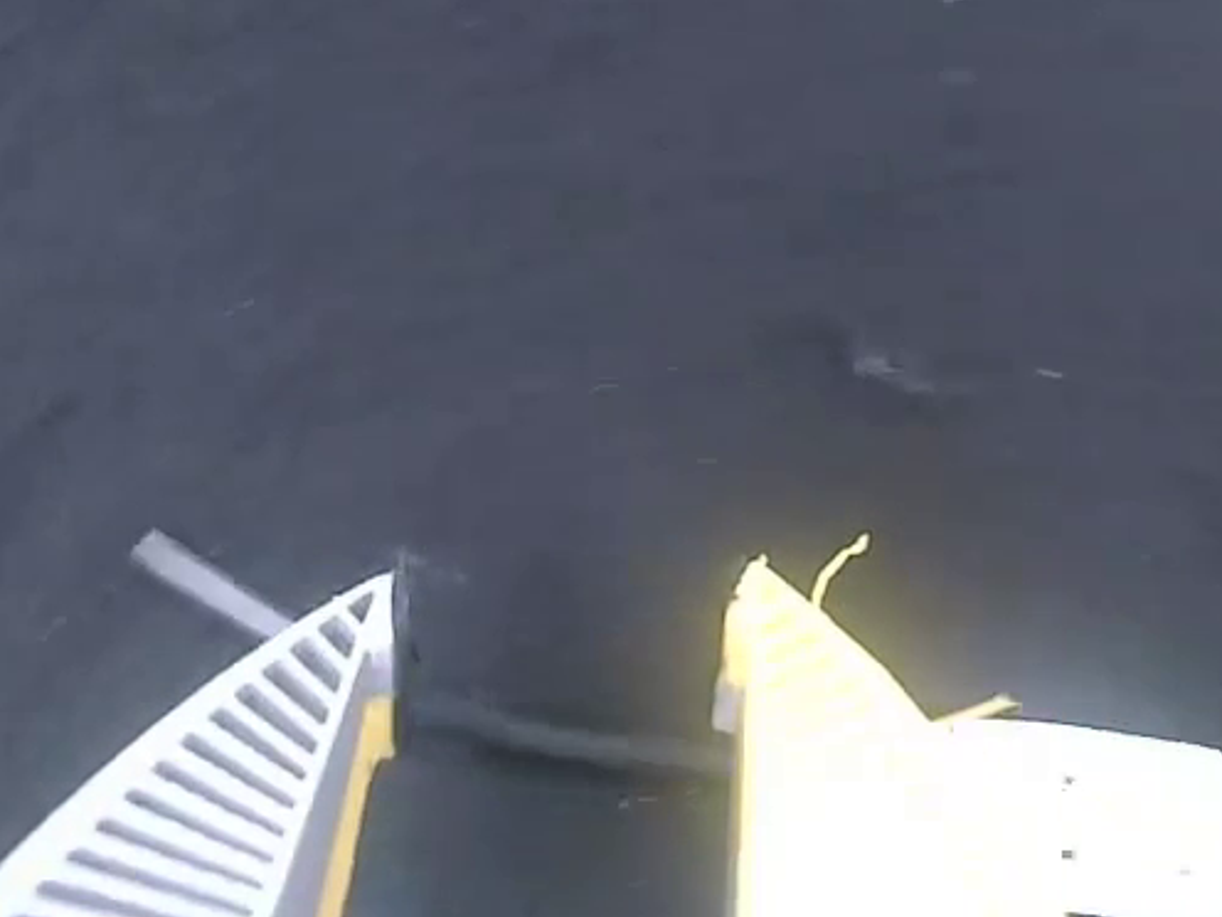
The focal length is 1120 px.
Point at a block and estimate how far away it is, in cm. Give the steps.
Pixel: (1104, 824)
Endpoints: (1082, 912), (1109, 732)
Size in pixels = √((1109 - 1082)² + (912 - 732)²) = 182 px
Actual size ≈ 3.1 cm
Distance from the camera = focal length × actual size / size in pixels = 1120 × 3.1 / 182 = 19.1 cm
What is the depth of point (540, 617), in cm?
18.4
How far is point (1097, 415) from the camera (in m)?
0.219
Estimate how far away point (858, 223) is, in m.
0.218
